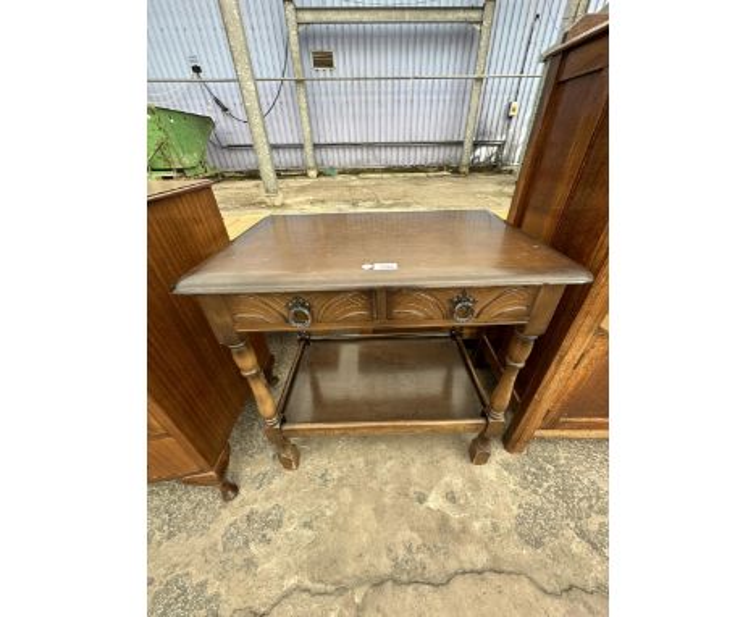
[request] Camera distance of the table top?
A. 1.079 m B. 2.271 m C. 1.565 m D. 0.744 m
[reply] D
[request] Looking at this picture, how long is the table top?
A. 0.493 m B. 0.838 m
[reply] B
